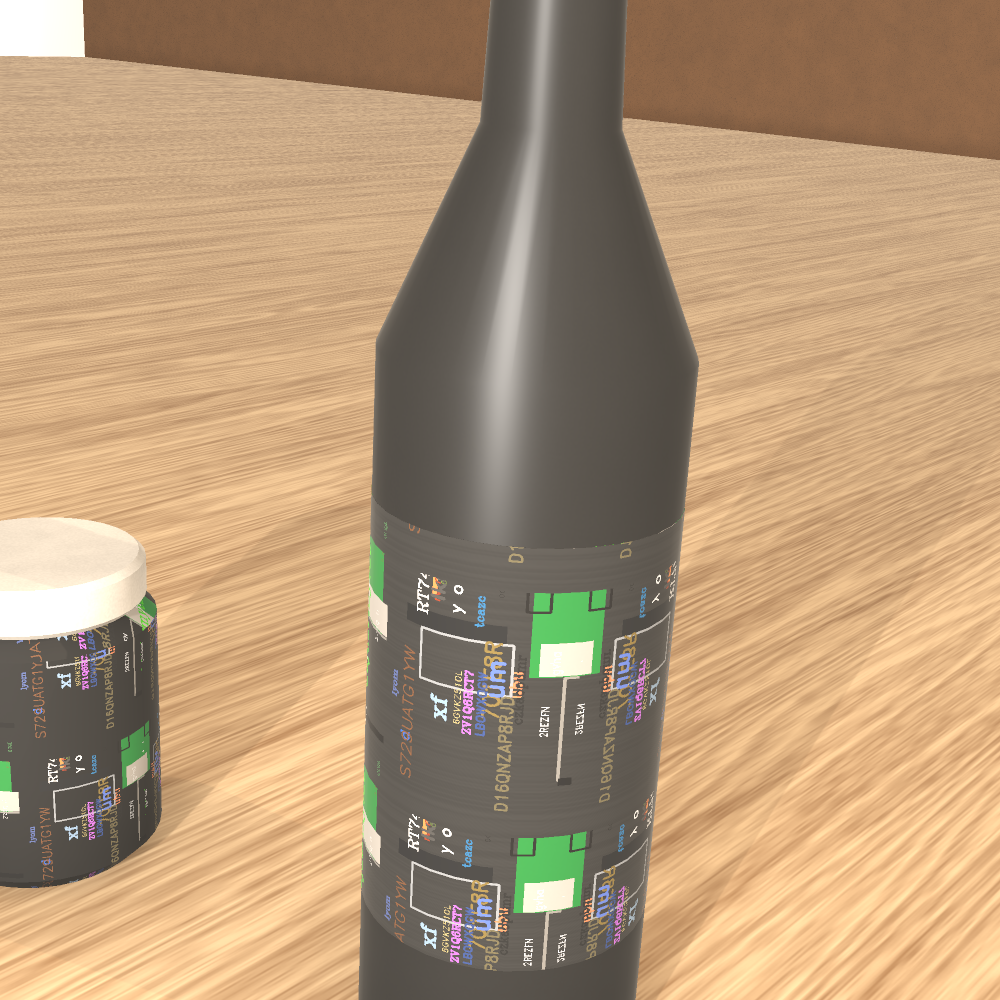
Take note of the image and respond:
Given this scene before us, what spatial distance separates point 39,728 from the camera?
421mm

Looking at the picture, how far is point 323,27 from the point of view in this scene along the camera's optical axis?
4390 mm

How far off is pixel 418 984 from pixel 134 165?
201.9 centimetres

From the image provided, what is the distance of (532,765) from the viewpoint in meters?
0.337

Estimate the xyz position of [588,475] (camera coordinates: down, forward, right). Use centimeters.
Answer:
(-0.5, 31.6, 1.9)

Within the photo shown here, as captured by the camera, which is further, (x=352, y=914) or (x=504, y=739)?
(x=352, y=914)

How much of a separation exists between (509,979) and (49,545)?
0.196 metres

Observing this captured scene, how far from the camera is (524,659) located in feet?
1.075

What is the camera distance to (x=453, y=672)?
33.2 cm

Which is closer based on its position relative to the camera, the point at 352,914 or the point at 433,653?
the point at 433,653

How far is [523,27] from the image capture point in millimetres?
308

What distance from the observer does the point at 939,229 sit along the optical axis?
2004 mm

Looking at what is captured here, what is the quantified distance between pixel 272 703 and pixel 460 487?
27.4cm

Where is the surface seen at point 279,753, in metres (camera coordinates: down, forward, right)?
(0.092, 0.531, -0.080)

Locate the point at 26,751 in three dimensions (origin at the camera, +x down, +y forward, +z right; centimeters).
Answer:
(7.3, 42.3, -13.7)

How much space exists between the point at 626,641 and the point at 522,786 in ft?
0.136

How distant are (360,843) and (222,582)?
0.232 m

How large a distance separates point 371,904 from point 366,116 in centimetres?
313.3

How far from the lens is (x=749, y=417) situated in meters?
1.010

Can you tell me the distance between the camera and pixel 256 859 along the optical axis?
465 mm
